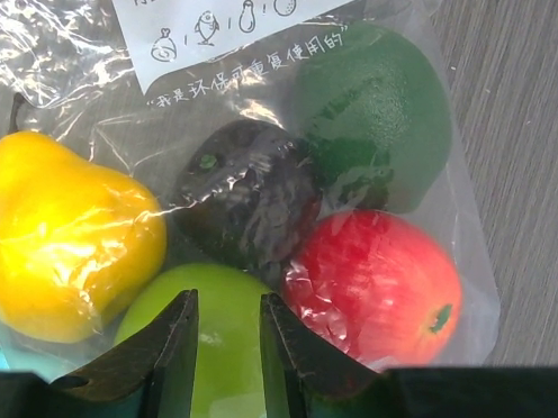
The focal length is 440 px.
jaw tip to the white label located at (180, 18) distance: 112 millimeters
